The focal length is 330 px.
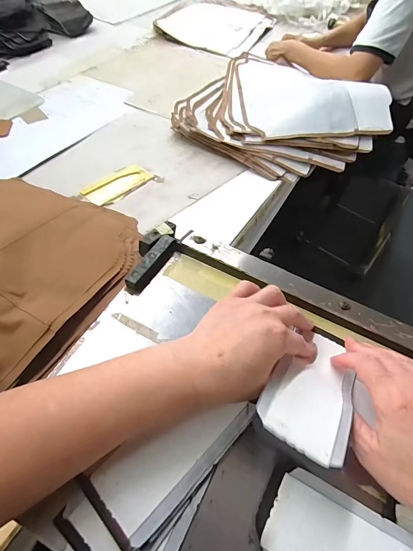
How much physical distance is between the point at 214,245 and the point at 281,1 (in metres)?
1.438

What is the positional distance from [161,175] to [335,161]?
0.381 metres

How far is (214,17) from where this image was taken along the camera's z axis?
1.271 metres

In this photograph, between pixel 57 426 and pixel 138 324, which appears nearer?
pixel 57 426

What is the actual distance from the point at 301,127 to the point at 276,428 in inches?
26.04

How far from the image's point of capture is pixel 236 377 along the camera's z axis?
0.252 meters

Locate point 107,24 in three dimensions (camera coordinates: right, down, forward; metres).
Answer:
(-0.357, -0.906, 1.191)

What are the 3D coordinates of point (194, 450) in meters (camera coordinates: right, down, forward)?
(-0.010, 0.142, 0.268)

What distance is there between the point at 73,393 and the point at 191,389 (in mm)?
83

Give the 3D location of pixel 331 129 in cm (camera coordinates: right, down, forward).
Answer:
(27.0, -31.6, 71.2)

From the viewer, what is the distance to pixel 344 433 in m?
0.255

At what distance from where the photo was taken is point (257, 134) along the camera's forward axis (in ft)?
2.370

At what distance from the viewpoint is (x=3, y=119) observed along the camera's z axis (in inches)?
31.06

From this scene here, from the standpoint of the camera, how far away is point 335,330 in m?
0.352

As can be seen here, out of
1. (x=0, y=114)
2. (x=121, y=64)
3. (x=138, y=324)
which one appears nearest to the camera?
(x=138, y=324)

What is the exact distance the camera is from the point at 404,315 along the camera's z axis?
5.324 feet

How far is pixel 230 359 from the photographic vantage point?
254 mm

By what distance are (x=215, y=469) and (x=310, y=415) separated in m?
0.089

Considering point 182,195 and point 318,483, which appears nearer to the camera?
point 318,483

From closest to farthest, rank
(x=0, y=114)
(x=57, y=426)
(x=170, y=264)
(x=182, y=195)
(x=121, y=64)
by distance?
(x=57, y=426), (x=170, y=264), (x=182, y=195), (x=0, y=114), (x=121, y=64)

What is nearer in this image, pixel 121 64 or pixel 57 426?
pixel 57 426

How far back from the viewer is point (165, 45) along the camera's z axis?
1138mm

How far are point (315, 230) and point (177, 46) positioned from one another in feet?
3.207
